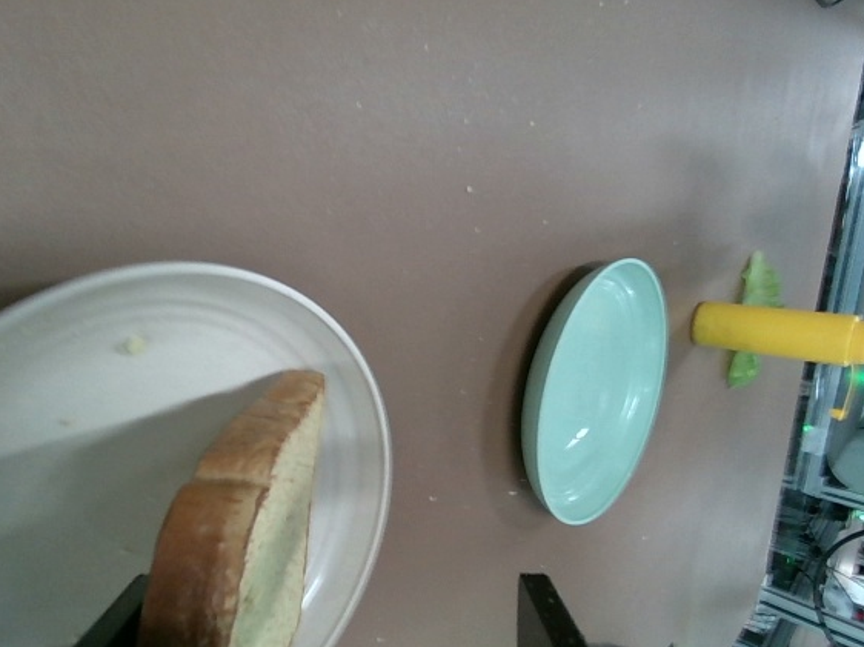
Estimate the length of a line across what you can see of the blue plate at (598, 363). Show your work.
Physical size ≈ 19.6 cm
Edges: (564, 522), (622, 259)
Size in the image = √((622 - 564)² + (522 - 259)²) = 269 px
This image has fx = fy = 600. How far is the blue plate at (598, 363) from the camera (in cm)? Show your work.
Depth = focal length · physical size / size in the image = 600 · 19.6 / 269 = 43.7 cm
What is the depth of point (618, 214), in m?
0.46
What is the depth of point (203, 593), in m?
0.12
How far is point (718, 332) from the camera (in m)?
0.62
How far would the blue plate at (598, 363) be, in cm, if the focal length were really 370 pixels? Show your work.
Depth = focal length · physical size / size in the image = 370 · 19.6 / 269 = 27.0 cm
